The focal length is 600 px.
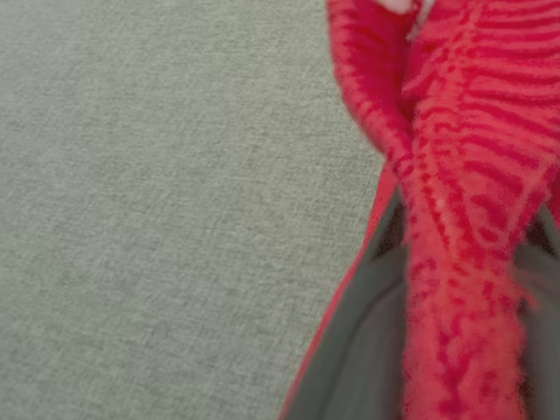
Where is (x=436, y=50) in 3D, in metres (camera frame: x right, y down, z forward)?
(0.024, -0.025, 0.090)

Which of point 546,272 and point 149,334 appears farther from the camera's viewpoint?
point 149,334

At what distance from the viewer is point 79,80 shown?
1.017ft

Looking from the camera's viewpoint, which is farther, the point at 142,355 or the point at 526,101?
the point at 142,355

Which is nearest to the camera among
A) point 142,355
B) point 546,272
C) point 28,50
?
point 546,272

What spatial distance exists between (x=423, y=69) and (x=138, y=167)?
0.173m

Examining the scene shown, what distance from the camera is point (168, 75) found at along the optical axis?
275mm

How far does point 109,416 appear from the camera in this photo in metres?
0.195

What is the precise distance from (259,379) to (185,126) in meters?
0.112

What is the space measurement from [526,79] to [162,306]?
14.9cm

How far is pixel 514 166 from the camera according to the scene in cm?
7.9

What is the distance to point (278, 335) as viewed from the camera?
0.176 metres

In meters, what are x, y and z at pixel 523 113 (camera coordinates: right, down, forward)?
(0.034, -0.013, 0.081)

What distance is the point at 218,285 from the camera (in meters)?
0.197

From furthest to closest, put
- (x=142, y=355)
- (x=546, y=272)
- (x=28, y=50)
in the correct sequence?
(x=28, y=50) > (x=142, y=355) > (x=546, y=272)

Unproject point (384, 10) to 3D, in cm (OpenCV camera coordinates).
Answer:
(1.6, -3.2, 9.4)

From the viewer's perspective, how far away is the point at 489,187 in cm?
7.9

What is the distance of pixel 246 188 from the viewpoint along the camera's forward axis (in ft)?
0.694

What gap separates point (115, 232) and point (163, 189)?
2.2 centimetres

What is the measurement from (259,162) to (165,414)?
8.0 centimetres

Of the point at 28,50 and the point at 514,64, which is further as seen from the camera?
the point at 28,50

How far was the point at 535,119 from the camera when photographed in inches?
3.17

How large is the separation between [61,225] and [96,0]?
163 millimetres
